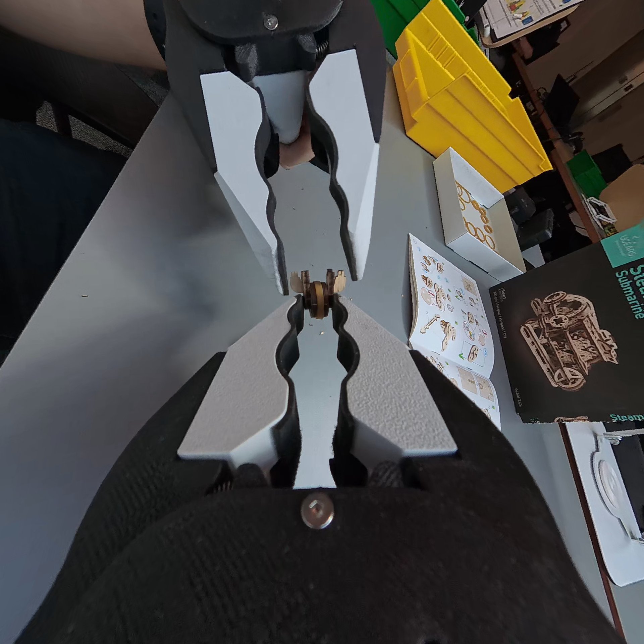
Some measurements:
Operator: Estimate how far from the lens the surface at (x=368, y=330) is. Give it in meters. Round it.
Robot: Close to 0.11 meters.
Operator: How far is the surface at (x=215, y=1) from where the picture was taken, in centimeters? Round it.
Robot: Looks like 11 centimeters.
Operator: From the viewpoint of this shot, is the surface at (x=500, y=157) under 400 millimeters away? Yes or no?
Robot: No.
